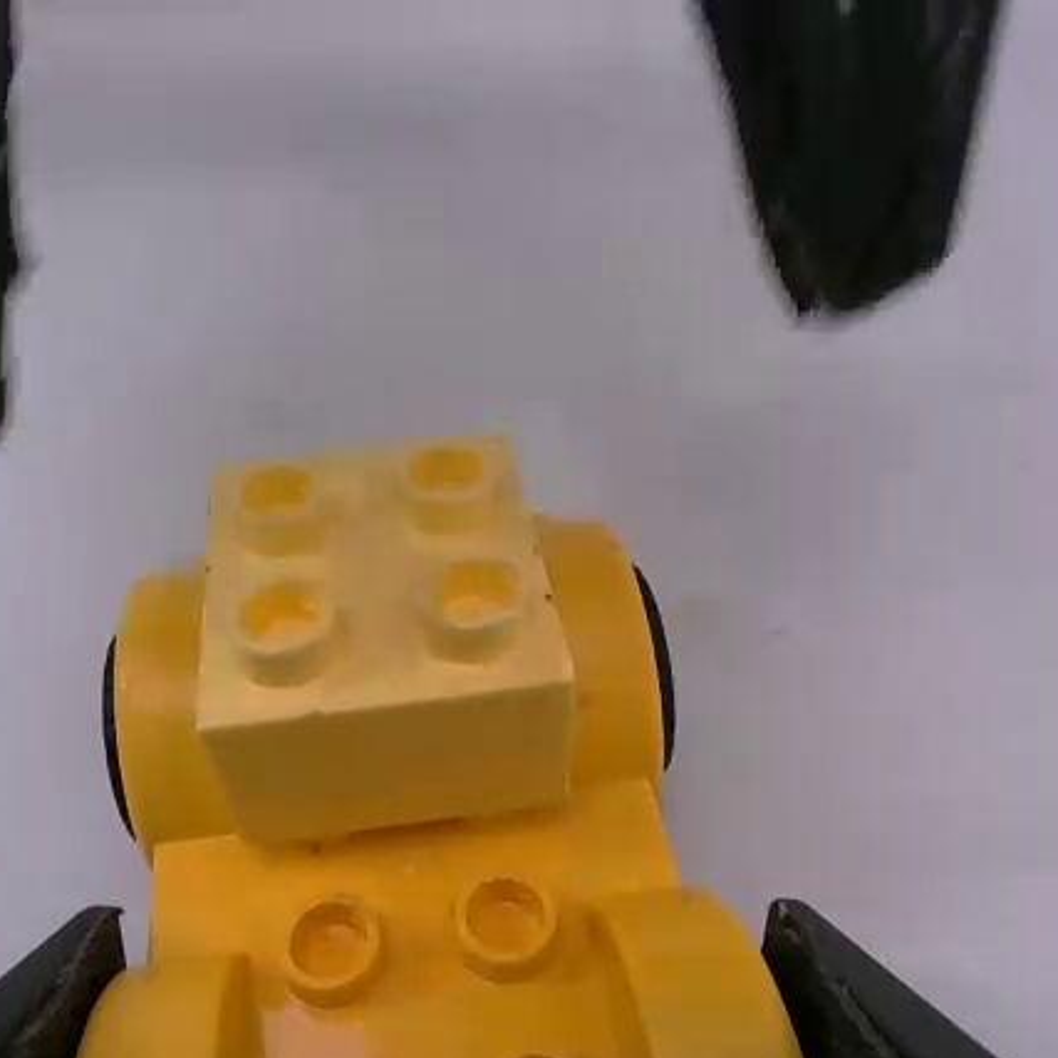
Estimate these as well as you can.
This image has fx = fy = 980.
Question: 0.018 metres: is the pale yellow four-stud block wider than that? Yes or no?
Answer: Yes.

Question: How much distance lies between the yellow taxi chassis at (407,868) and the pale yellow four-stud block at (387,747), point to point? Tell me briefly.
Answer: approx 0.015 metres

